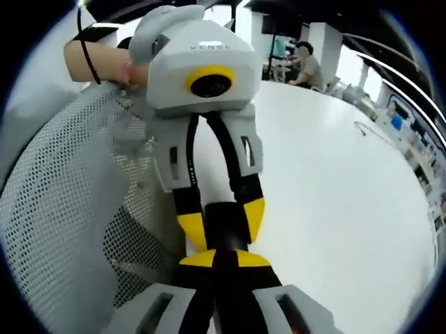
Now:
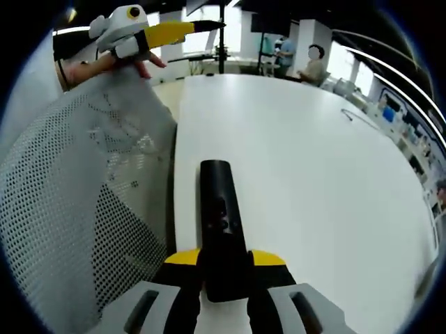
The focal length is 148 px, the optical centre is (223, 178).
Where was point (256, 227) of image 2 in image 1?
hidden
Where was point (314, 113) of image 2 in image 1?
[326, 126]
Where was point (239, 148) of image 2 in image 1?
hidden
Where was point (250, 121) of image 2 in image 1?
[259, 136]
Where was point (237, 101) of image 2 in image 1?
hidden
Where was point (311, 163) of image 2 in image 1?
[321, 189]
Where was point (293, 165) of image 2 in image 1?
[302, 192]
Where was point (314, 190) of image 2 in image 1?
[321, 221]
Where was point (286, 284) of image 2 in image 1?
on the gripper
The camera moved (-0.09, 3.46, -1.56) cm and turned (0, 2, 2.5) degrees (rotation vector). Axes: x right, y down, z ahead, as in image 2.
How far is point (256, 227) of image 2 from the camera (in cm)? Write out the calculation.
In image 1: hidden, so can't triangulate
Depth by eye ≈ 14.5 cm
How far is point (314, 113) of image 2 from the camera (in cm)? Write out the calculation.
In image 1: (326, 126)
Lens distortion: too large to triangulate
Depth by eye ≈ 35.7 cm
